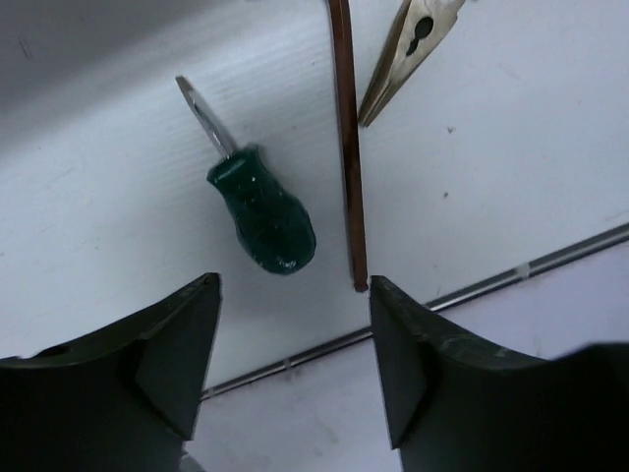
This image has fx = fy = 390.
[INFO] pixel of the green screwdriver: (263, 219)
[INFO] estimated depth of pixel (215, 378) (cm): 24.6
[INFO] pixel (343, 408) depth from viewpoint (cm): 27.2
